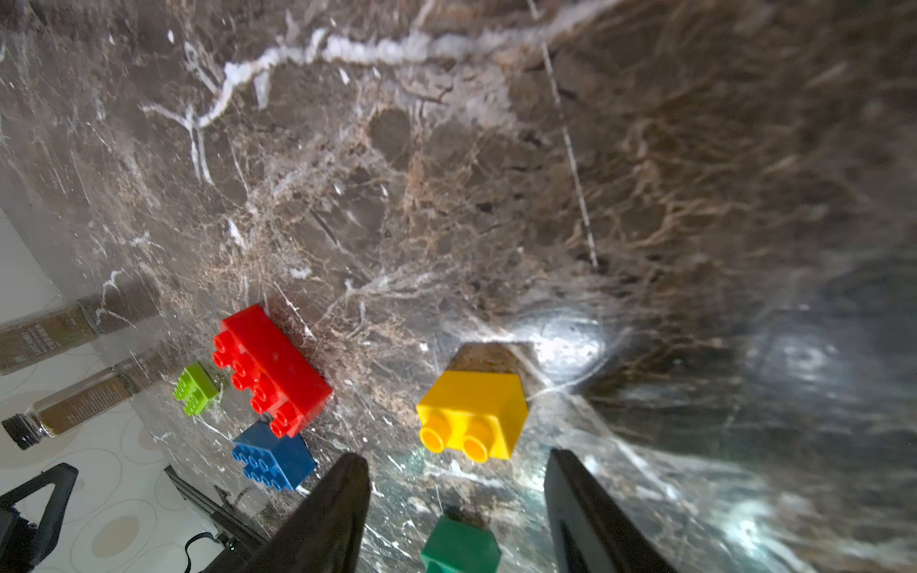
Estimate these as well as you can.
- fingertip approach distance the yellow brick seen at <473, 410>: 0.4 inches.
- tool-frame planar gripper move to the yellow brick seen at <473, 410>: Right: 0.2 inches, then up: 0.4 inches.
